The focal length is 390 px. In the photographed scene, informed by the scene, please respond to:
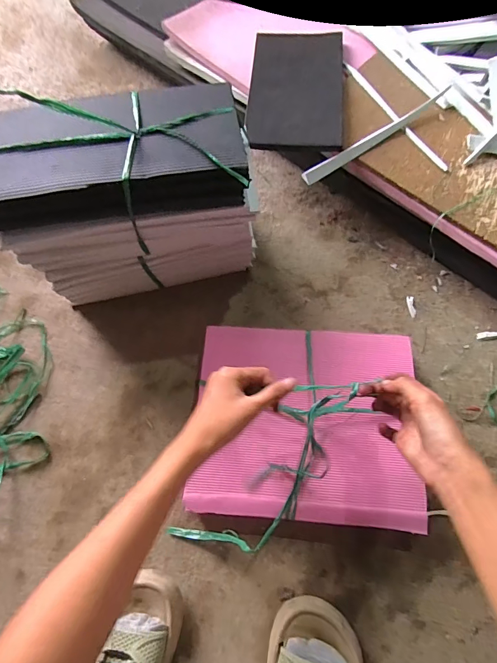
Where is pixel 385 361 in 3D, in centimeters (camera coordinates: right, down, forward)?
(18.8, 4.1, 53.1)

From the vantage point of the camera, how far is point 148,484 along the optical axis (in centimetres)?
32.4

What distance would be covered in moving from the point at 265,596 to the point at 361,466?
0.20 meters

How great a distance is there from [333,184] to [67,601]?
67.5cm

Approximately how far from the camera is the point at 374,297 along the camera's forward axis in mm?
618

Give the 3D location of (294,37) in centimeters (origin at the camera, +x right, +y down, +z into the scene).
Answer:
(8.3, -52.6, 69.7)

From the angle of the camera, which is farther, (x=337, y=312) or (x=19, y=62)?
(x=19, y=62)

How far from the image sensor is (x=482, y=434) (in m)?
0.53

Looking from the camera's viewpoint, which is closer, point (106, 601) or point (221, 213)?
point (106, 601)

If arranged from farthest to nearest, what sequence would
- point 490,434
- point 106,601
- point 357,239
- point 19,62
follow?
point 19,62 → point 357,239 → point 490,434 → point 106,601

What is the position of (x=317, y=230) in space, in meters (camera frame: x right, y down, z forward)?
(0.118, -0.173, 0.665)

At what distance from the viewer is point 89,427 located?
1.796ft

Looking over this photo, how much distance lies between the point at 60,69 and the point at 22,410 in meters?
0.72

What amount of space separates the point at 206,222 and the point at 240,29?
0.48 m

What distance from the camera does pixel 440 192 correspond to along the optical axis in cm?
56.5

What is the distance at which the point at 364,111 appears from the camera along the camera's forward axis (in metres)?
0.62

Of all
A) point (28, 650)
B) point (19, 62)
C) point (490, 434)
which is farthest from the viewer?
point (19, 62)

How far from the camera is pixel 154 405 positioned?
1.857ft

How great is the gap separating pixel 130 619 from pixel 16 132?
0.55 meters

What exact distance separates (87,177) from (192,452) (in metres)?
0.29

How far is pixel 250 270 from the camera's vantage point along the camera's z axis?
0.63 meters

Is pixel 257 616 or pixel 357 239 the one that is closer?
pixel 257 616

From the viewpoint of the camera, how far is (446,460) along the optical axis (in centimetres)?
32.9
